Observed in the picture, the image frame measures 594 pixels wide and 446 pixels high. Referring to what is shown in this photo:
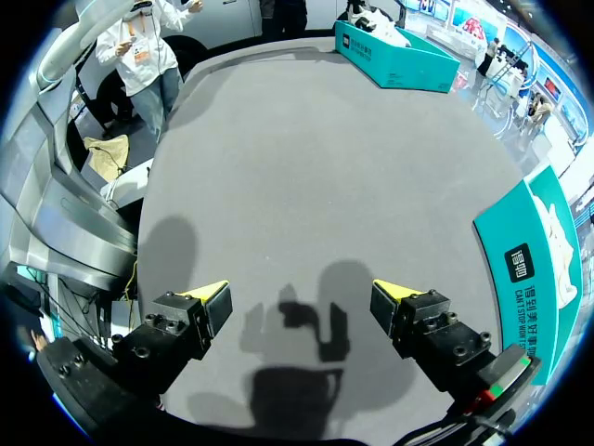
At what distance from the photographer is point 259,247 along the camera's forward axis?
267mm

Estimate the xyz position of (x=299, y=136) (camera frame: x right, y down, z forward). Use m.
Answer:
(-0.004, -0.148, 0.354)

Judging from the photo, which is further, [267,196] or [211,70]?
[211,70]

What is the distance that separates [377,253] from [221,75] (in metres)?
0.727

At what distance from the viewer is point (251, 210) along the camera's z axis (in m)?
0.292

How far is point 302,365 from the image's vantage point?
0.637ft

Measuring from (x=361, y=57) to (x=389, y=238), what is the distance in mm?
551

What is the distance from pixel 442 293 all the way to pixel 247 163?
38.2 cm

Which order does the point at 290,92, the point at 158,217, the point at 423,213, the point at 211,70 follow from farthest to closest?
the point at 211,70 → the point at 290,92 → the point at 158,217 → the point at 423,213

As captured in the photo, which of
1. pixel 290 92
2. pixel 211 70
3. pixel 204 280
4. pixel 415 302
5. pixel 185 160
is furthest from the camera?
pixel 211 70

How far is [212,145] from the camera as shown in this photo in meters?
0.364

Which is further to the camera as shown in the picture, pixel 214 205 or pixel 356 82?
pixel 356 82

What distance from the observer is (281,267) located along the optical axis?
253 mm

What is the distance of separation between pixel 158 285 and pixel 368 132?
474mm

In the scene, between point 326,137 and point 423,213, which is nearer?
point 423,213

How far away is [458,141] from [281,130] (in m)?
0.420

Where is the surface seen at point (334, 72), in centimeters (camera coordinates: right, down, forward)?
(10.0, -42.3, 47.4)

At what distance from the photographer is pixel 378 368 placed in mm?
183

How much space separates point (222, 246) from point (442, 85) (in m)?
0.749

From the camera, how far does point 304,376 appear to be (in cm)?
18.7

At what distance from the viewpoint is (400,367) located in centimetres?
17.8

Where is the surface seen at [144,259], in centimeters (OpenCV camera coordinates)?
(-28.3, 8.2, 26.5)

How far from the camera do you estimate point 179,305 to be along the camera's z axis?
2.60 inches
